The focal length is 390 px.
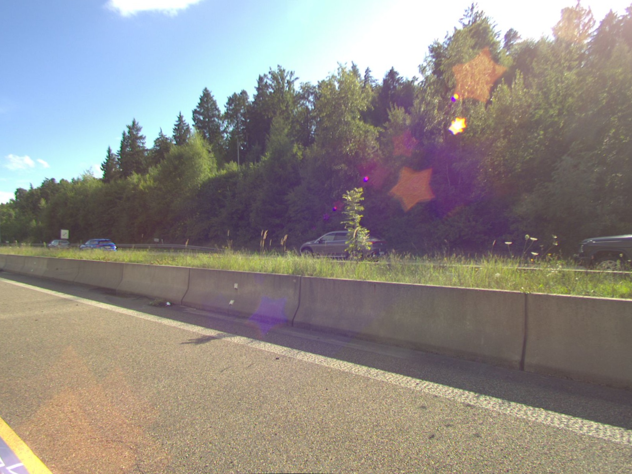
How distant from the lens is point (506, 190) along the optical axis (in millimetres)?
26278

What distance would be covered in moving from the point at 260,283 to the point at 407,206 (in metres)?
22.3

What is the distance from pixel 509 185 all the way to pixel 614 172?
18.5ft

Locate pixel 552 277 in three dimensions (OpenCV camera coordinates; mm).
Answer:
(3128, 525, 5419)

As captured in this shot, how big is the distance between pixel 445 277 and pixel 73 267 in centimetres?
1319

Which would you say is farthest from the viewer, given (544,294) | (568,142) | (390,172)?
(390,172)

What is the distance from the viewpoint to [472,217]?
26.0 metres

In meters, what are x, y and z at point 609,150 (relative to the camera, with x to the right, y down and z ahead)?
(15.53, -4.45, 21.75)

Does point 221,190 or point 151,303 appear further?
point 221,190

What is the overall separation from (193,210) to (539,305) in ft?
152

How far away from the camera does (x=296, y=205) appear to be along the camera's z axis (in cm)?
3659

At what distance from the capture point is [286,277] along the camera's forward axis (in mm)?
7082

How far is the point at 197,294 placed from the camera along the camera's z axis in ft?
28.6

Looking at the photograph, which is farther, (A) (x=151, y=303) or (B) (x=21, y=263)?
(B) (x=21, y=263)

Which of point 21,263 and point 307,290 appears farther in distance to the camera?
point 21,263

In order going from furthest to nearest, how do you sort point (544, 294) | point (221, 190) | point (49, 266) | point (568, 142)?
point (221, 190) > point (568, 142) > point (49, 266) > point (544, 294)

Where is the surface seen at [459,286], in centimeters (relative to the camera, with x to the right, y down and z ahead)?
(188, 63, 527)

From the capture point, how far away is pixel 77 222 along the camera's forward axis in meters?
68.2

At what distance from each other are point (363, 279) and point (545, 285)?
2421 mm

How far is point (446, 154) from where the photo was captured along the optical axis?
26231 millimetres

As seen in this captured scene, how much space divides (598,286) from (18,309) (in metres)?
10.6

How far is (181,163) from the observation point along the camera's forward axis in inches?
1900

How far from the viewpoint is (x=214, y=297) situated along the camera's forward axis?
8.30 meters
